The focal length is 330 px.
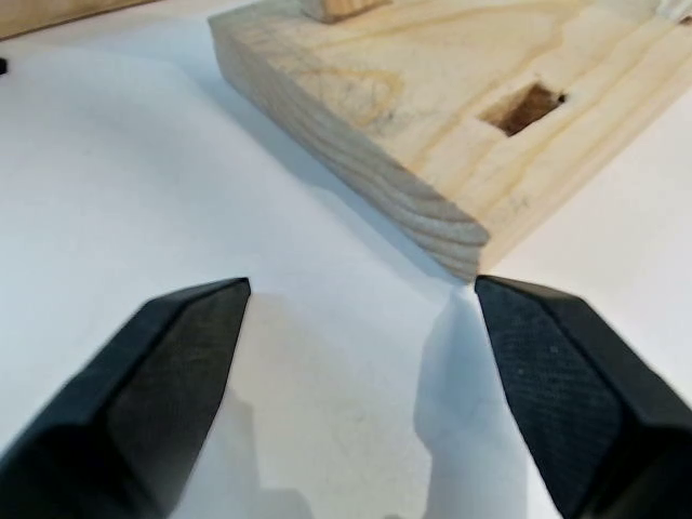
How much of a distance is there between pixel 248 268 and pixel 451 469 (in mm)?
80

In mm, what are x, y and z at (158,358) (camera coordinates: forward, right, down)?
(59, -35, 15)

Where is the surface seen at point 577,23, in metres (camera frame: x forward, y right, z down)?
(0.135, 0.095, -0.105)

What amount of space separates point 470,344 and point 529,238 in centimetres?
4.5

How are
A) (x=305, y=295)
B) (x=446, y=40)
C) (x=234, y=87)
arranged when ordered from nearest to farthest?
1. (x=305, y=295)
2. (x=446, y=40)
3. (x=234, y=87)

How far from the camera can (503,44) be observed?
0.409 ft

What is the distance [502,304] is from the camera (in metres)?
0.08

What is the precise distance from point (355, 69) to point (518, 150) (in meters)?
0.06

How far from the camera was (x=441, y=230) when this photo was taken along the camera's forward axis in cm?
9.9

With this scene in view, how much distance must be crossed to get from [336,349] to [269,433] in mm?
27

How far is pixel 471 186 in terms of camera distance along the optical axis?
0.09 meters

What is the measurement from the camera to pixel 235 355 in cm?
9.1

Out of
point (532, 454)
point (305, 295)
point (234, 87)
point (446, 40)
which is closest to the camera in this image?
point (532, 454)

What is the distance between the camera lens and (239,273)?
10.5 centimetres

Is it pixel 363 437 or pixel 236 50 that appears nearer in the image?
pixel 363 437

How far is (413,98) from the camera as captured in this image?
109 mm

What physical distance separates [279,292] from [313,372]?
0.090 feet

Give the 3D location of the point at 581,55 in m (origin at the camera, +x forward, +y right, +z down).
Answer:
(0.123, 0.087, -0.083)

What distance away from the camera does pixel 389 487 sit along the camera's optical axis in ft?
0.25

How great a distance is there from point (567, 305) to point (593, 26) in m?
0.14

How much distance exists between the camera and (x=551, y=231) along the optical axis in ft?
0.38

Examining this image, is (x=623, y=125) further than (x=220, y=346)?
Yes
